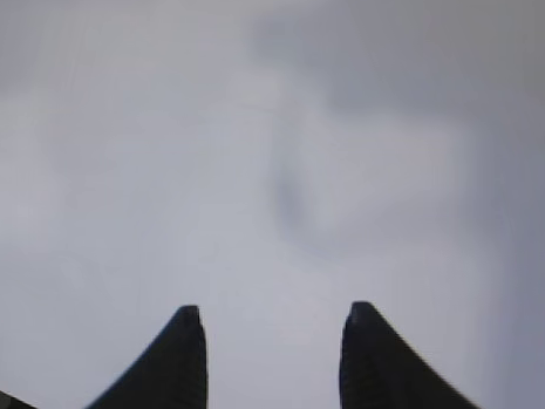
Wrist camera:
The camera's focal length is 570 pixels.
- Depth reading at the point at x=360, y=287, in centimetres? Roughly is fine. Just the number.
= 30
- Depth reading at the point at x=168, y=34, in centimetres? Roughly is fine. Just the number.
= 30
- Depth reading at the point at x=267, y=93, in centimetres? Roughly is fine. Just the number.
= 30
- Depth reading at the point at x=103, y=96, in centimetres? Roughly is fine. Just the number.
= 31
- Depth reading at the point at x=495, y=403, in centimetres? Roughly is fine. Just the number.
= 29
